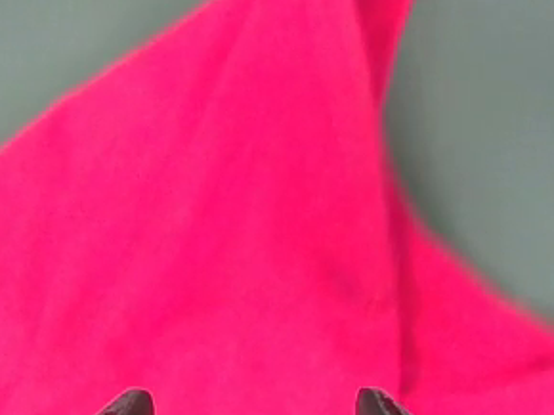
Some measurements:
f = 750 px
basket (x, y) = Basket not found.
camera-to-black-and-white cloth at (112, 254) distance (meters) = No black-and-white cloth in this image.
